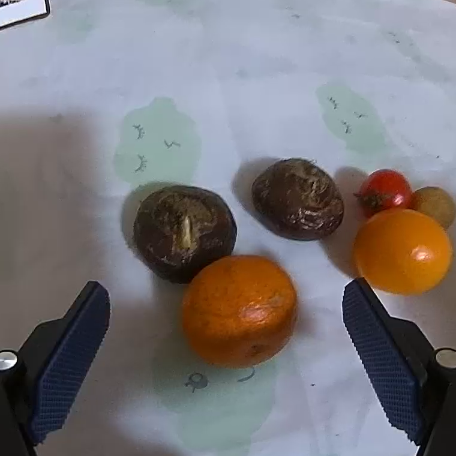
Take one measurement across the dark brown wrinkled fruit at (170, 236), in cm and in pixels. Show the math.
Physical size ~ 3.9 cm
Opposite edges: (139, 258), (223, 200)
Size in the image = sqrt((223 - 139)**2 + (258 - 200)**2) = 102 px
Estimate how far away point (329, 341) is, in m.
0.133
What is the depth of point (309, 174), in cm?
15.5
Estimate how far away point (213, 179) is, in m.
0.175
